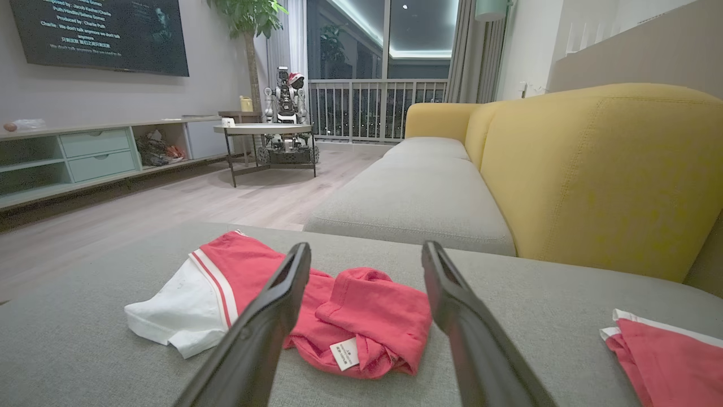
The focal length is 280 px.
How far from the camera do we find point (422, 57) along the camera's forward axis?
3302 mm

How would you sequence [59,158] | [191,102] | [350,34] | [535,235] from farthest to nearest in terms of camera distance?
[350,34] → [191,102] → [59,158] → [535,235]

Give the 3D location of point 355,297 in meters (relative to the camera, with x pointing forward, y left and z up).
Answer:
(0.295, 0.006, -0.099)

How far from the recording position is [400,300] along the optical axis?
0.291 metres

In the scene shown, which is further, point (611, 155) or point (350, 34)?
point (350, 34)

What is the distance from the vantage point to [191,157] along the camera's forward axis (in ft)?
7.642

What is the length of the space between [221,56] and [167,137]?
3.596 feet

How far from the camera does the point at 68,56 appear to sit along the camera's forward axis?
1.608 metres

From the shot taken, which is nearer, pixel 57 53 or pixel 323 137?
pixel 57 53

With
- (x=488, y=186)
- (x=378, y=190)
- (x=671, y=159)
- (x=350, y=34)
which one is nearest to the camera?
(x=671, y=159)

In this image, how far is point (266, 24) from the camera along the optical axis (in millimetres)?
2610

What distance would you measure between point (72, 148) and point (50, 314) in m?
1.800

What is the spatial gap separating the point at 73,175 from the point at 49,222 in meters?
0.289

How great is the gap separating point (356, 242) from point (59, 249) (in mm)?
1550

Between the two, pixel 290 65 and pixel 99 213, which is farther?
pixel 290 65

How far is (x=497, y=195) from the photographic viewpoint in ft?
3.222

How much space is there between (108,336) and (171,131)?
98.20 inches

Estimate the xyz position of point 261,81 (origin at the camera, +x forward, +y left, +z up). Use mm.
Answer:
(3246, 1162, 1427)

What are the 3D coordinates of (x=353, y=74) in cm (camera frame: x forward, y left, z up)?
(356.6, 10.5, 163.9)

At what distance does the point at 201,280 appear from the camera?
347 mm

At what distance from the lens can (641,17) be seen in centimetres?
111.6

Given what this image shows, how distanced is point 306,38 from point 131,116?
2194 millimetres

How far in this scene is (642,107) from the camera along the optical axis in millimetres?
459
